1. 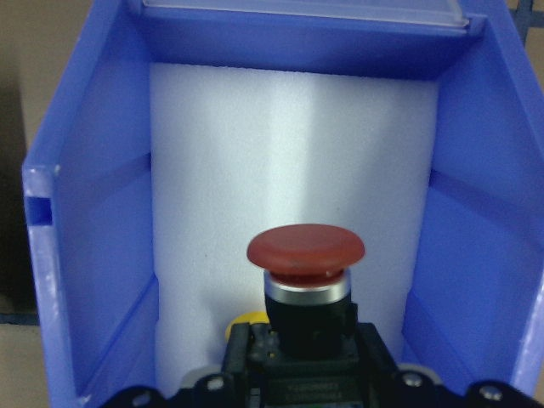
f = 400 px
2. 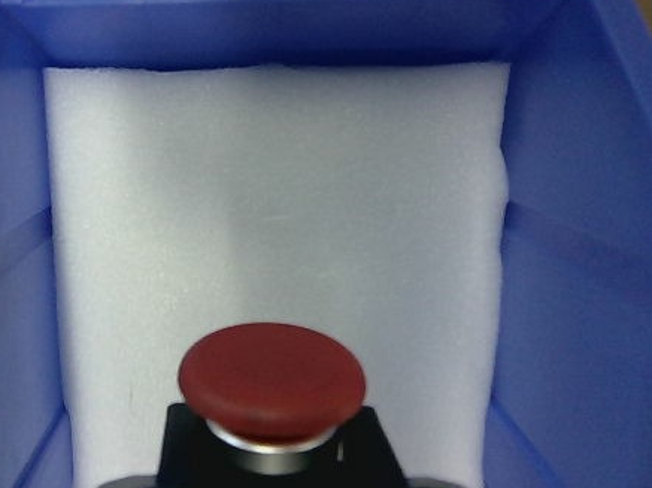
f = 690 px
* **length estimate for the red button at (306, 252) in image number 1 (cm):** 4.2
